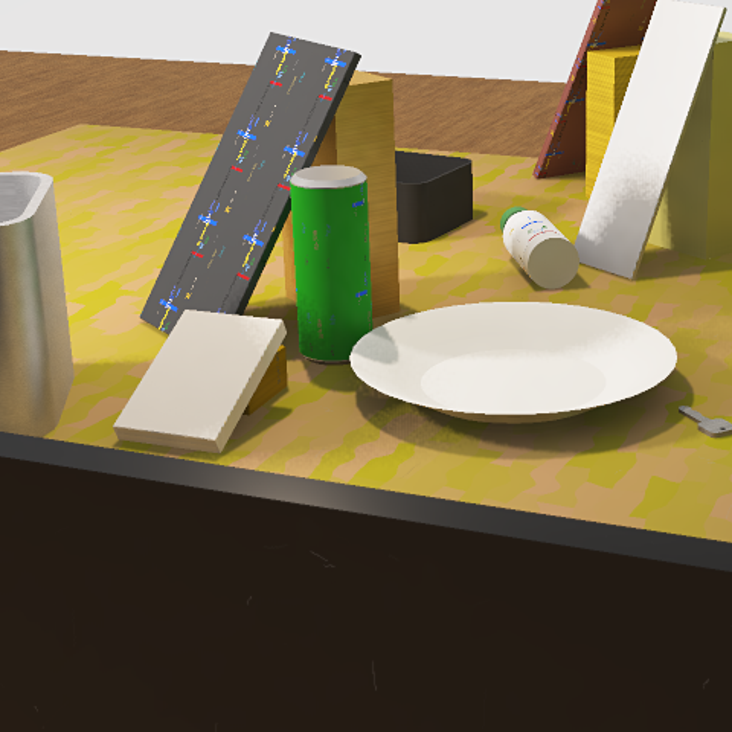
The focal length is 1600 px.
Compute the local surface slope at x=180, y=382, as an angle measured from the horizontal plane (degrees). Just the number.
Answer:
25
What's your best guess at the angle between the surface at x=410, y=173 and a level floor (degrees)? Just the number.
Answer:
90
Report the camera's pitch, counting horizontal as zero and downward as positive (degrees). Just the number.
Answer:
20
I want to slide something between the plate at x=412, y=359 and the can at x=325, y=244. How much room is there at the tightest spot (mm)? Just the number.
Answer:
6
